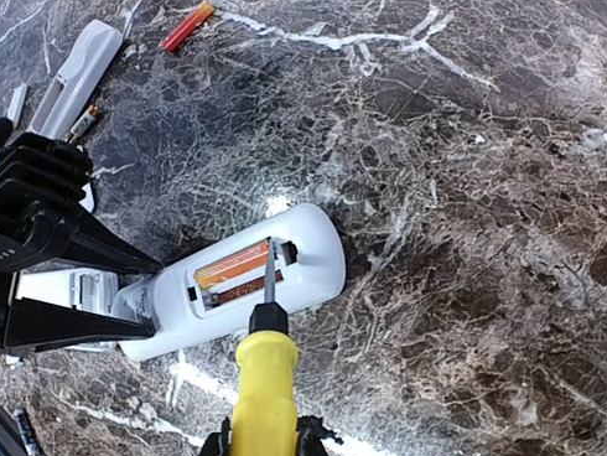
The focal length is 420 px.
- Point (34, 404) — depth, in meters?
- roughly 0.276 meters
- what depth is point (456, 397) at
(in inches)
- roughly 6.4 inches
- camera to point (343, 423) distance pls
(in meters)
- roughly 0.181 meters
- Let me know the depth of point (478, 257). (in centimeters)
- roughly 17.0 centimeters
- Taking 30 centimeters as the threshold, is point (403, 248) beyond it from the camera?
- no
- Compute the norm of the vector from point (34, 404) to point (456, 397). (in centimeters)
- roughly 31.4 centimeters
